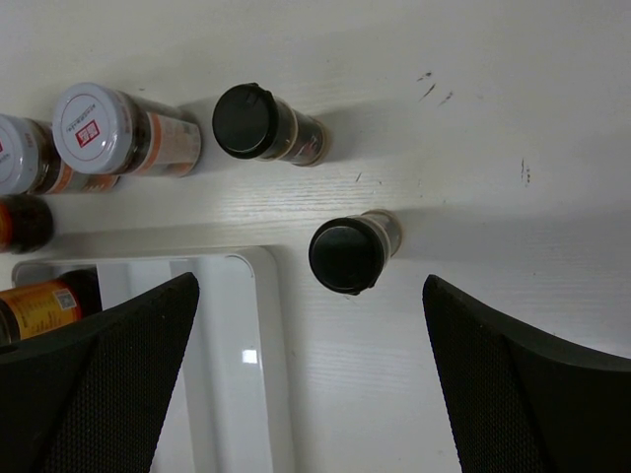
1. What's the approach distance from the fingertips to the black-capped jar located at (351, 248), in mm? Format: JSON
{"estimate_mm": 42}
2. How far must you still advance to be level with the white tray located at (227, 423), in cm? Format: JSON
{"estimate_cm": 1.3}
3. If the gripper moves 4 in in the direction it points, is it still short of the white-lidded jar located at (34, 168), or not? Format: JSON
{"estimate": true}
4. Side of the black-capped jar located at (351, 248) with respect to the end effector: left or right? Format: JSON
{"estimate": "right"}
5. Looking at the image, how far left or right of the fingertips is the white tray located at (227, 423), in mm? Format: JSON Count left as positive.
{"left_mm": 85}
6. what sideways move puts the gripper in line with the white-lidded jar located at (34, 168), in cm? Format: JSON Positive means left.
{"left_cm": 21.4}
